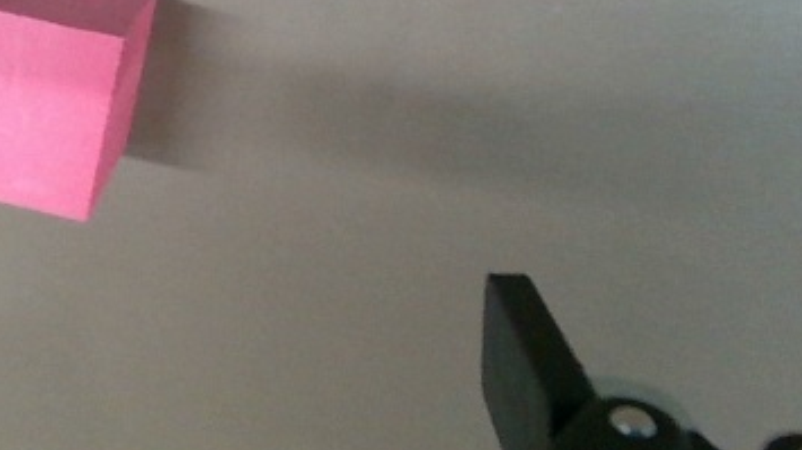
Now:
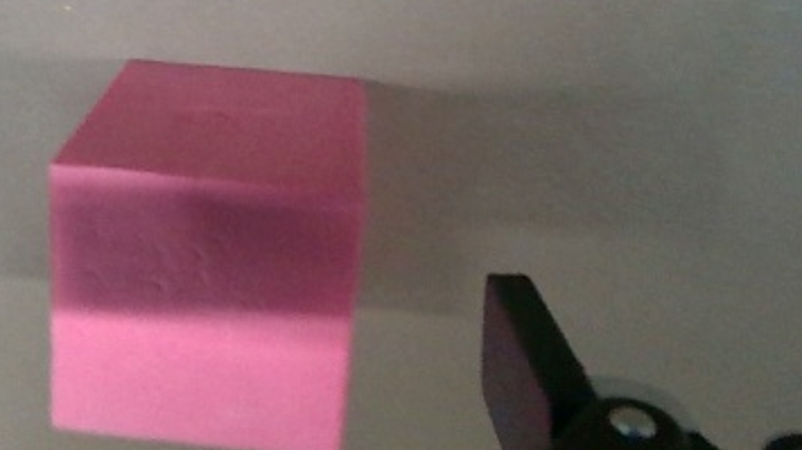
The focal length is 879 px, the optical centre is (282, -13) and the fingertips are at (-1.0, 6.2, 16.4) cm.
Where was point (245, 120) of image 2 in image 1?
out of view
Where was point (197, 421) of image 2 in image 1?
out of view
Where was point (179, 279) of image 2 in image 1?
[1, 85]
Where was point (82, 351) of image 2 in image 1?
out of view
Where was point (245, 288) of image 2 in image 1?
[43, 98]
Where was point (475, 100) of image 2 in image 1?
[229, 18]
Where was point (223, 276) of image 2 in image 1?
[30, 87]
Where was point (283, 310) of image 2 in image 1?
[66, 117]
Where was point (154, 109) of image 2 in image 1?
out of view
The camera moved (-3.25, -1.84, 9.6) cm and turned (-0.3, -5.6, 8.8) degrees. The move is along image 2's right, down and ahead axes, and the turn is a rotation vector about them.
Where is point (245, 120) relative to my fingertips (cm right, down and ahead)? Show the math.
Match in image 1: out of view, so can't triangulate
Depth by eye ~ 19.1 cm
Right of the camera = (x - centre x) * depth / focal length = (245 - 282) * 19.1 / 879 = -0.8 cm
Down from the camera = (y - centre y) * depth / focal length = (120 - (-13)) * 19.1 / 879 = 2.9 cm
Offset = (right, down, depth) - fingertips = (-0.8, 2.9, 19.1) - (-1.0, 6.2, 16.4) = (0.2, -3.3, 2.7) cm
Is that point where the fingertips would close? no
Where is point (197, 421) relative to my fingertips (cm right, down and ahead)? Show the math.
Match in image 1: out of view, so can't triangulate
Depth by eye ~ 17.6 cm
Right of the camera = (x - centre x) * depth / focal length = (197 - 282) * 17.6 / 879 = -1.7 cm
Down from the camera = (y - centre y) * depth / focal length = (421 - (-13)) * 17.6 / 879 = 8.7 cm
Offset = (right, down, depth) - fingertips = (-1.7, 8.7, 17.6) - (-1.0, 6.2, 16.4) = (-0.7, 2.5, 1.2) cm
Is that point where the fingertips would close? no
